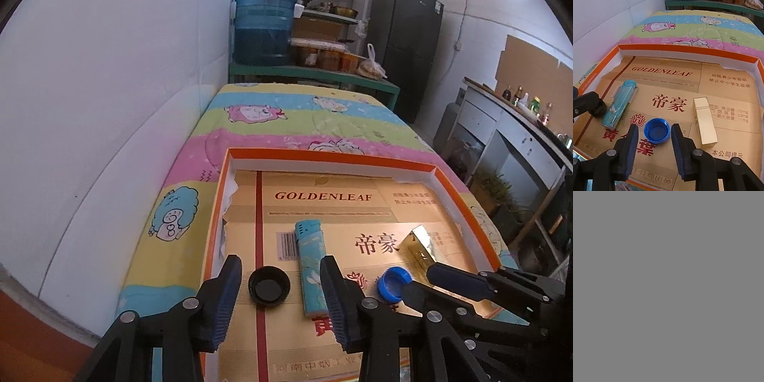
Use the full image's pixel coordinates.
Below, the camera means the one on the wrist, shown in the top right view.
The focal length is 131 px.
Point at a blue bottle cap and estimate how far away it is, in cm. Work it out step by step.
Location: (657, 130)
Edge pixels: (656, 117), (656, 144)
Span in pixels = 144 - 117 = 27 px
Real span: about 3.2 cm
Distance = focal length * real span / span in pixels = 131 * 3.2 / 27 = 15.5 cm
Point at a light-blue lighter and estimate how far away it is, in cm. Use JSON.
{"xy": [620, 106], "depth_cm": 17.7}
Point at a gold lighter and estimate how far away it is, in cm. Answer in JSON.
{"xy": [706, 121], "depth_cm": 13.6}
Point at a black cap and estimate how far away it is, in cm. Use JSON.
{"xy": [599, 110], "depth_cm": 18.3}
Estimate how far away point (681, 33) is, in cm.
34.6
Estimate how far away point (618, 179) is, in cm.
6.4
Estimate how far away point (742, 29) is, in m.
0.340
